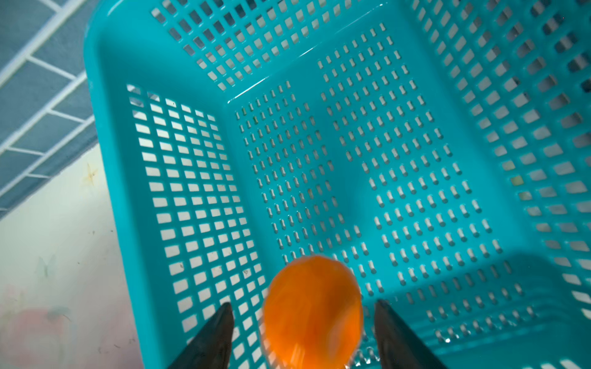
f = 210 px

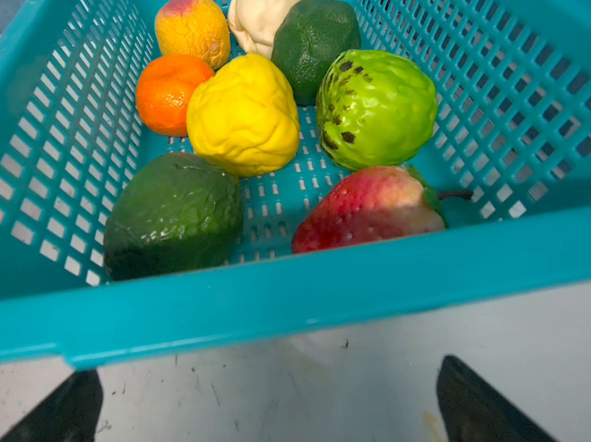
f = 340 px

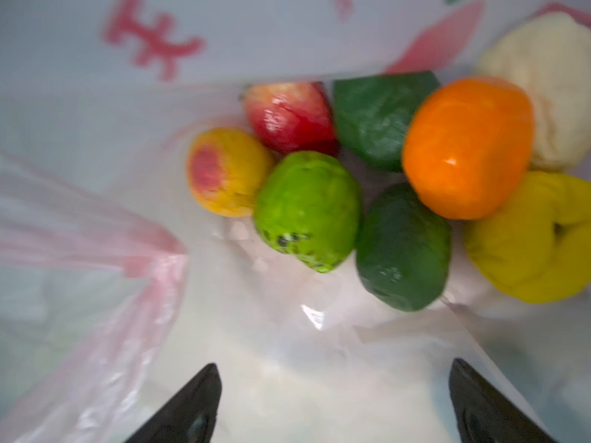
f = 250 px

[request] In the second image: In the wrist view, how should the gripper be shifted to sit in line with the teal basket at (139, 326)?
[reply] Left 2.7 cm; up 2.6 cm
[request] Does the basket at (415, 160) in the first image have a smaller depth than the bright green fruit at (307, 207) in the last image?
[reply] No
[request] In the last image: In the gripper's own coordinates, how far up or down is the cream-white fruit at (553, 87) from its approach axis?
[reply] Up 9.1 cm
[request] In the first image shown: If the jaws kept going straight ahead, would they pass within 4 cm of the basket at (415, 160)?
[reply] No
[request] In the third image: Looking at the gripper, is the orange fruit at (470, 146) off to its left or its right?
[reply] Right
